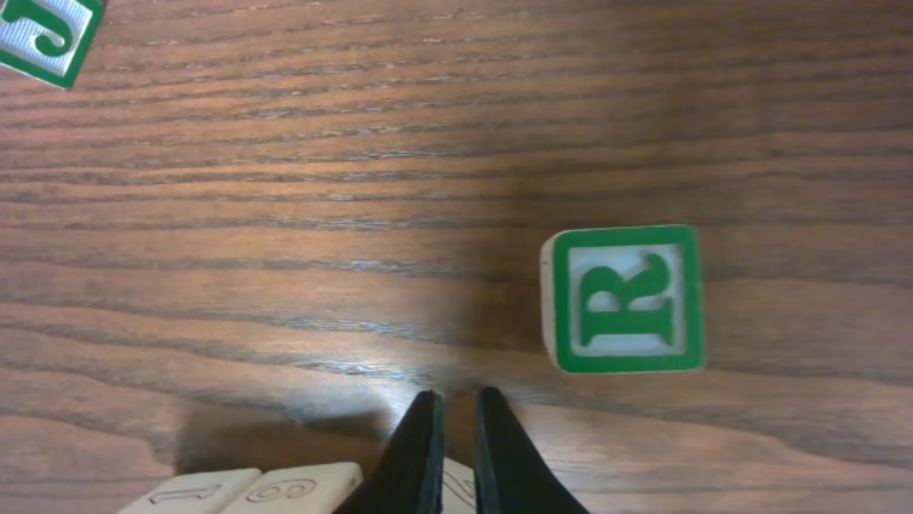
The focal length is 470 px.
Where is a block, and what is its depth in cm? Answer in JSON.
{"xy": [622, 321], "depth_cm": 9.6}
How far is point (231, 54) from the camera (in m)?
0.14
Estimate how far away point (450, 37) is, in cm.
13.3
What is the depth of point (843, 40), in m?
0.12
